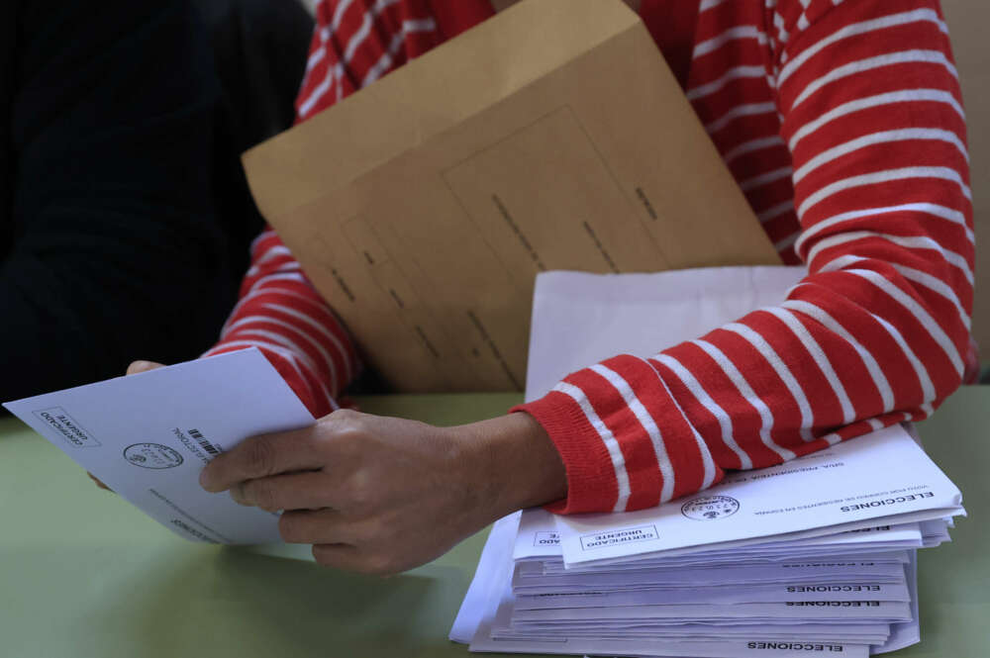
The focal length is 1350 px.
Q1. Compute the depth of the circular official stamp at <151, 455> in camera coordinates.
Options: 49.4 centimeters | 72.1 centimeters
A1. 72.1 centimeters

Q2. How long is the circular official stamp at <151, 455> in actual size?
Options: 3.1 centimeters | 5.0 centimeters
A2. 3.1 centimeters

